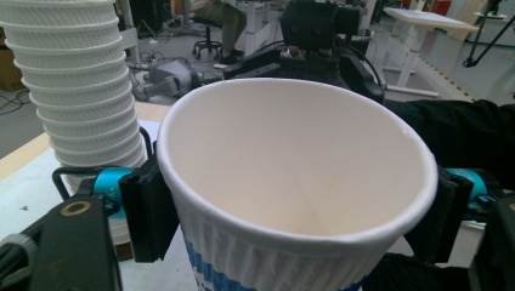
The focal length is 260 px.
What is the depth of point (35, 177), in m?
0.402
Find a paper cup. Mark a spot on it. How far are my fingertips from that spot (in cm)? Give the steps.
Where the fingertips would meet: pixel (280, 162), depth ≈ 11.4 cm
Paper cup: pixel (265, 197), depth ≈ 11.8 cm
Forward = object depth - fingertip depth = 11.8 - 11.4 = 0.4 cm
Right of the fingertips ≈ -0.6 cm
Down from the fingertips ≈ 1.6 cm
Total distance = sqrt(forward^2 + right^2 + down^2) = sqrt(0.4^2 + (-0.6)^2 + 1.6^2) = 1.8 cm
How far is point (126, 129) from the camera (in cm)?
25.0
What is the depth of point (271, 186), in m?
0.118
